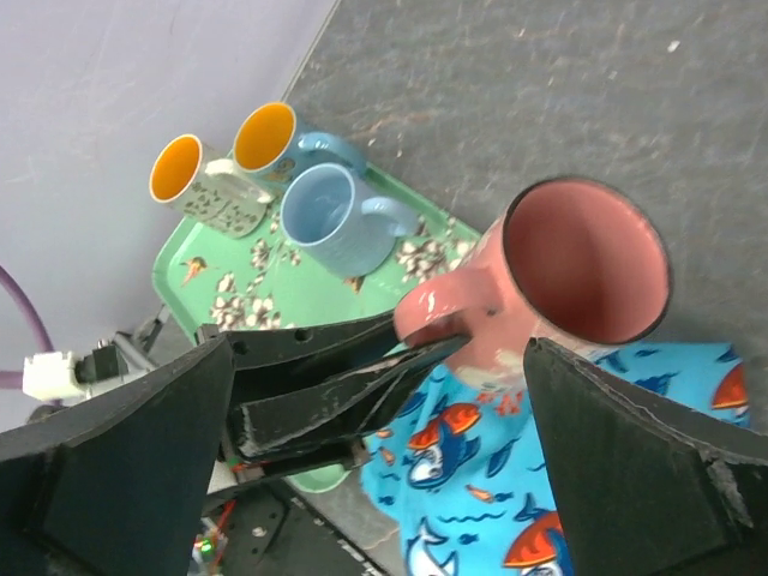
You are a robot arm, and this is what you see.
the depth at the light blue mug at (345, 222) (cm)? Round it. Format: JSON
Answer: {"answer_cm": 49}
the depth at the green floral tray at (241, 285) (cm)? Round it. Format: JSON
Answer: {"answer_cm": 66}
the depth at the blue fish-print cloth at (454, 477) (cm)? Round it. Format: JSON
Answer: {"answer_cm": 43}
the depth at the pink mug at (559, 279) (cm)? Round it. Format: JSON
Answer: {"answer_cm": 29}
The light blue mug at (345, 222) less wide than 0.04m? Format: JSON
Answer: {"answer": false}
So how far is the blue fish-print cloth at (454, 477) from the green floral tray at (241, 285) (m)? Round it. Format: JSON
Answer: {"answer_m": 0.37}
